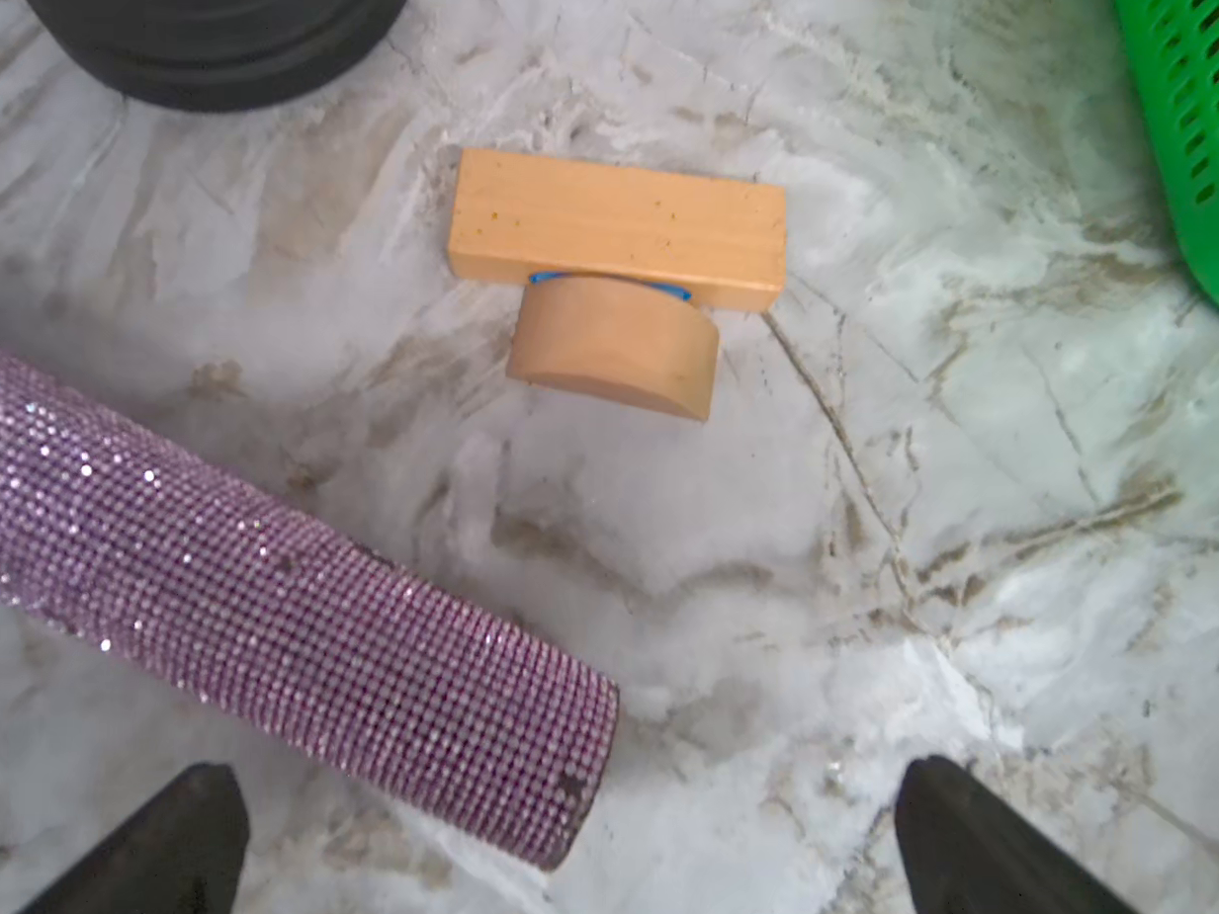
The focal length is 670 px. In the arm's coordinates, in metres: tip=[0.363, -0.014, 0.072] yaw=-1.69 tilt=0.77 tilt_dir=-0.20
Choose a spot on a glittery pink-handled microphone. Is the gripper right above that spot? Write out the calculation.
Glittery pink-handled microphone: pixel (130, 522)
Where the gripper would land: (568, 756)
Error right in the picture ~ -0.081 m
Error up in the picture ~ 0.039 m
Picture right, in the arm's axes = (cos(yaw), sin(yaw)) = (cos(-1.69), sin(-1.69)) = (-0.119, -0.993)
Picture up, in the arm's axes = (-sin(yaw), cos(yaw)) = (0.993, -0.119)
Move = error right * picture right + error up * picture up = -0.081 * (-0.119, -0.993) + 0.039 * (0.993, -0.119) = (0.048, 0.076) m
Goal = tip + move = (0.363, -0.014) + (0.048, 0.076) = (0.411, 0.062) m
Distance to move = sqrt(0.048**2 + 0.076**2) = 0.090 m
Lined up (within 0.02 m)? 0.090 >= 0.02, so no
